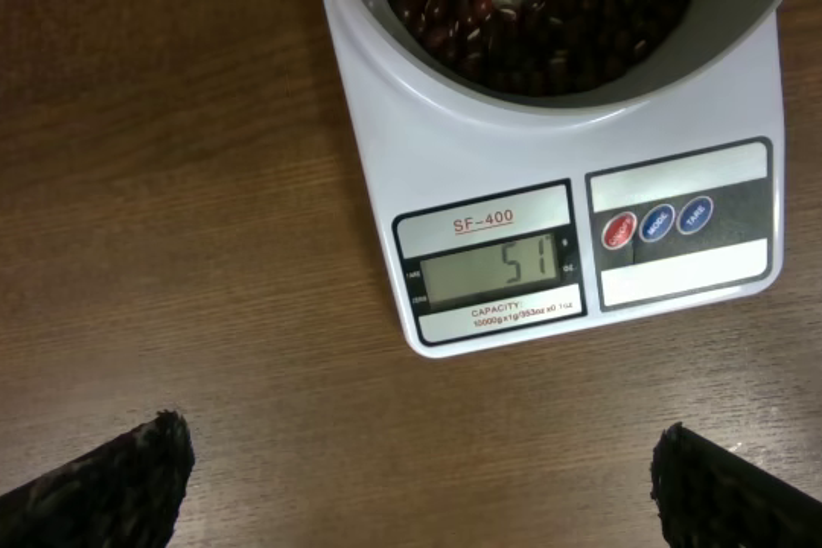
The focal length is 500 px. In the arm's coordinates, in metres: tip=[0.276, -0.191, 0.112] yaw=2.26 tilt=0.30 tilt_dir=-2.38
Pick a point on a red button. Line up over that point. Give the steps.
Red button: at (621, 227)
Going straight down, the gripper lands at: (435, 319)
Offset right in the image ~ 0.071 m
Offset up in the image ~ 0.039 m
Image right, in the arm's axes = (cos(yaw), sin(yaw)) = (cos(2.26), sin(2.26)) = (-0.636, 0.772)
Image up, in the arm's axes = (-sin(yaw), cos(yaw)) = (-0.772, -0.636)
Move = offset right * image right + offset up * image up = 0.071 * (-0.636, 0.772) + 0.039 * (-0.772, -0.636) = (-0.075, 0.030) m
Target = tip + move = (0.276, -0.191) + (-0.075, 0.030) = (0.201, -0.161) m
Length of the move = sqrt((-0.075)**2 + 0.030**2) = 0.081 m
Lined up before the move (within 0.02 m)? 0.081 >= 0.02, so no
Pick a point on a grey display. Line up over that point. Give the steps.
Grey display: at (516, 264)
Going straight down, the gripper lands at: (435, 319)
Offset right in the image ~ 0.031 m
Offset up in the image ~ 0.024 m
Image right, in the arm's axes = (cos(yaw), sin(yaw)) = (cos(2.26), sin(2.26)) = (-0.636, 0.772)
Image up, in the arm's axes = (-sin(yaw), cos(yaw)) = (-0.772, -0.636)
Move = offset right * image right + offset up * image up = 0.031 * (-0.636, 0.772) + 0.024 * (-0.772, -0.636) = (-0.038, 0.009) m
Target = tip + move = (0.276, -0.191) + (-0.038, 0.009) = (0.238, -0.182) m
Length of the move = sqrt((-0.038)**2 + 0.009**2) = 0.039 m
Lined up before the move (within 0.02 m)? 0.039 >= 0.02, so no
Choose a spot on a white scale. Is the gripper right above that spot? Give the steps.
White scale: at (585, 221)
Going straight down, the gripper lands at: (435, 319)
Offset right in the image ~ 0.056 m
Offset up in the image ~ 0.040 m
Image right, in the arm's axes = (cos(yaw), sin(yaw)) = (cos(2.26), sin(2.26)) = (-0.636, 0.772)
Image up, in the arm's axes = (-sin(yaw), cos(yaw)) = (-0.772, -0.636)
Move = offset right * image right + offset up * image up = 0.056 * (-0.636, 0.772) + 0.040 * (-0.772, -0.636) = (-0.066, 0.018) m
Target = tip + move = (0.276, -0.191) + (-0.066, 0.018) = (0.210, -0.173) m
Length of the move = sqrt((-0.066)**2 + 0.018**2) = 0.068 m
Lined up (within 0.02 m)? 0.068 >= 0.02, so no
